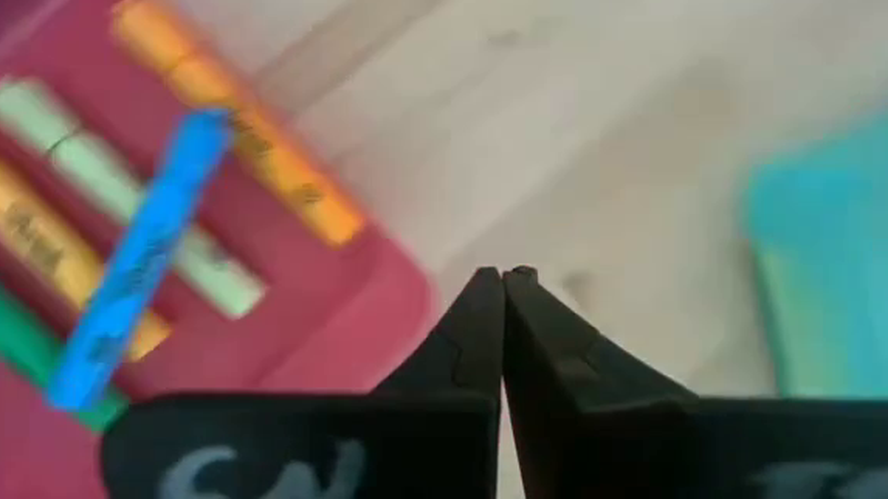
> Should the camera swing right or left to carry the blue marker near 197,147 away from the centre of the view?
right
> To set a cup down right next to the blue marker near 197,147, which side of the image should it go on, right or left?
left
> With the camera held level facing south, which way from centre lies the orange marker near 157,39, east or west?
east
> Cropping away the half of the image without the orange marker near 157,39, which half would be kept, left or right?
left
